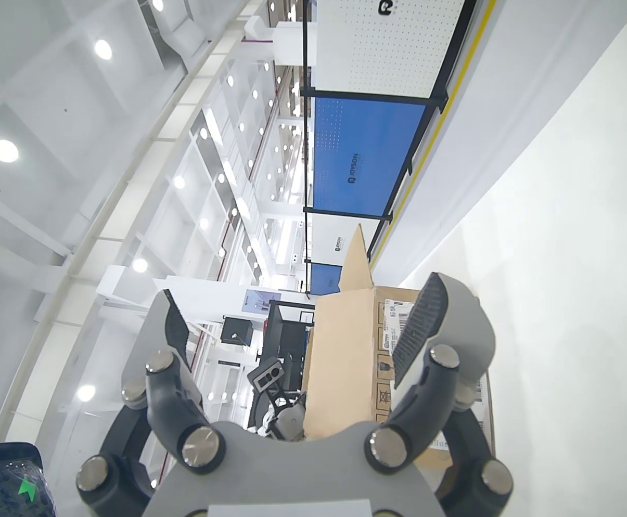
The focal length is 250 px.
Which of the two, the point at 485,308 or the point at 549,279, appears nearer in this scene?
the point at 549,279

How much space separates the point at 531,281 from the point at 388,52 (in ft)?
7.536

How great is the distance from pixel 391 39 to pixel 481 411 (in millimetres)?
2370

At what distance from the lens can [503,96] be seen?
1322 millimetres

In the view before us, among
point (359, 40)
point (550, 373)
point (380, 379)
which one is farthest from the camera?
point (359, 40)

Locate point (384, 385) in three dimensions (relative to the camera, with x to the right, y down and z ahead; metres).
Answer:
(0.088, 0.168, 0.322)

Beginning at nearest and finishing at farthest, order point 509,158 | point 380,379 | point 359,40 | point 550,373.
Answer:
point 550,373
point 380,379
point 509,158
point 359,40

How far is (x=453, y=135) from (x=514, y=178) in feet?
6.335

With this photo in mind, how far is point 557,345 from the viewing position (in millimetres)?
233

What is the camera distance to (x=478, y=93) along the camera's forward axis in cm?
157.2

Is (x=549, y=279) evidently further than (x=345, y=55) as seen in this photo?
No

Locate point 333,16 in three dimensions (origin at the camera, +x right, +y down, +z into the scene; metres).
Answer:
(0.138, -1.698, 1.714)

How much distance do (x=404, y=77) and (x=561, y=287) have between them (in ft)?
7.922

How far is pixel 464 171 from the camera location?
1708 millimetres

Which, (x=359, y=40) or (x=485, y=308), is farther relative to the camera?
(x=359, y=40)

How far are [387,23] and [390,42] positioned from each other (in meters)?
0.137

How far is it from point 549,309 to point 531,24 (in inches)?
64.52

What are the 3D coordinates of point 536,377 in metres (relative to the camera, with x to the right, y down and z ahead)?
(0.231, 0.125, 0.253)

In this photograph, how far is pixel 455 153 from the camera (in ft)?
6.053

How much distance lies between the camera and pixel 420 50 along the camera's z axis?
1857 millimetres

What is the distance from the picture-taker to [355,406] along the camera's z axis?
319mm

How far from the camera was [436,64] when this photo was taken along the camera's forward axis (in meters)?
1.932

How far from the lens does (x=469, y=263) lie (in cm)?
41.0
